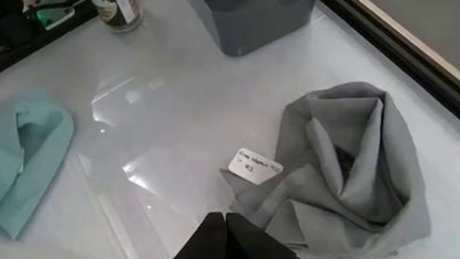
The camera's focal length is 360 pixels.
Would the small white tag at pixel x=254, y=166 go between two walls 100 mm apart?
yes
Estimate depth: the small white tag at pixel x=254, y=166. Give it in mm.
Looks like 375 mm.
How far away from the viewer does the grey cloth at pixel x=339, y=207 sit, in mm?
It's 301 mm away.
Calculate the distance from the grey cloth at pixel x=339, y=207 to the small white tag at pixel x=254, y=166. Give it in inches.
Roughly 4.0 in in a straight line.
